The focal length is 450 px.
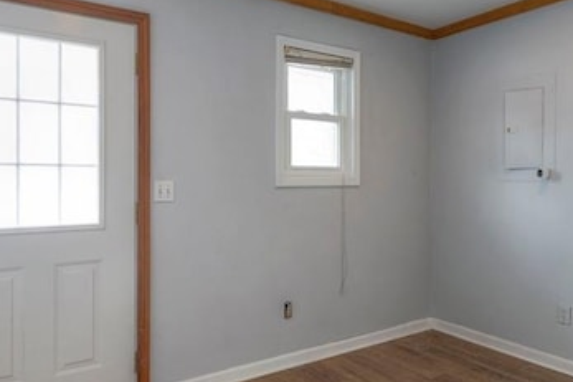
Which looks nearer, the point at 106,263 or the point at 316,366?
the point at 106,263

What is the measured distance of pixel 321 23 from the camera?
315 cm

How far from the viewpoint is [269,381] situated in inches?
111

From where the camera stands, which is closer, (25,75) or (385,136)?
(25,75)

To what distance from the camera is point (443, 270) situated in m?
3.78

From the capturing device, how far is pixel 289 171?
3032 millimetres

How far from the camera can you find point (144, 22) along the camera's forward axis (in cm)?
238

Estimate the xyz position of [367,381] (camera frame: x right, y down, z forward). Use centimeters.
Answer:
(49, 117, 284)

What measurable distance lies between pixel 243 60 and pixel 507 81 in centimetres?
193

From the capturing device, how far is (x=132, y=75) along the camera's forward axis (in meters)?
2.36

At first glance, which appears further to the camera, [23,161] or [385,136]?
[385,136]

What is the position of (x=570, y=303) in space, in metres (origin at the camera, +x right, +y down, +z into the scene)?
(1.82, 0.72, 3.02)

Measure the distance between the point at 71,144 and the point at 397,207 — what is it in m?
2.45

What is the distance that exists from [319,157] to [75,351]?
1936mm

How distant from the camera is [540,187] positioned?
3.15m

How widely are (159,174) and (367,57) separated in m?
1.86

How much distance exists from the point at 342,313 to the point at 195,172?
154cm

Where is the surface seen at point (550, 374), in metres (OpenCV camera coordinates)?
(1.67, 1.16, 2.99)

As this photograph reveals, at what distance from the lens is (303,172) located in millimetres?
3095

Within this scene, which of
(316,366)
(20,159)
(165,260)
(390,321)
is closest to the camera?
(20,159)

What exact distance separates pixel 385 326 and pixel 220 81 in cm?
225

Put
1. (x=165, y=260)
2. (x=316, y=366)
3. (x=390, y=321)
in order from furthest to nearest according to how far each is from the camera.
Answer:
(x=390, y=321)
(x=316, y=366)
(x=165, y=260)

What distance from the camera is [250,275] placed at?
2.86 meters
